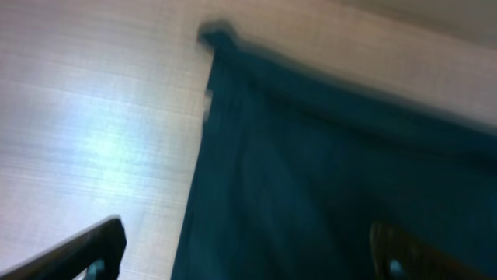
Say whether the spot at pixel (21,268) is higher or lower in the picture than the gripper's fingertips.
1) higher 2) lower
2
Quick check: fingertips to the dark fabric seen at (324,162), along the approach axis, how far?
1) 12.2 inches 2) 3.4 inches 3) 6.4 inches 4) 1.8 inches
3
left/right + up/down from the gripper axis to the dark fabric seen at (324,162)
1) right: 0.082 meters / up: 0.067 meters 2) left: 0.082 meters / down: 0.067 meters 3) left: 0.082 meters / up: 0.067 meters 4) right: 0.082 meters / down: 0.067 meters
4
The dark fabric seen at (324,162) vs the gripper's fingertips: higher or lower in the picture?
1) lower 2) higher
2
